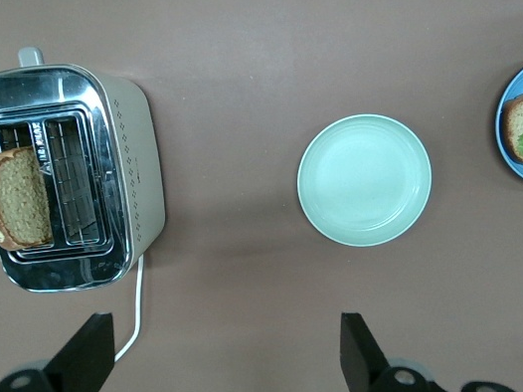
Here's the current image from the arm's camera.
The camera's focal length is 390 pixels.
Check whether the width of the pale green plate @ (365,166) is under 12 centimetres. nope
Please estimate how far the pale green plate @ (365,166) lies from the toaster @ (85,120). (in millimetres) Straight line: 394 millimetres.
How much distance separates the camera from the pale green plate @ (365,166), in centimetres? About 58.4 centimetres from the camera.
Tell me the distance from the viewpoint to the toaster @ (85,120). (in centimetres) The camera is 40.3 centimetres from the toaster @ (85,120).
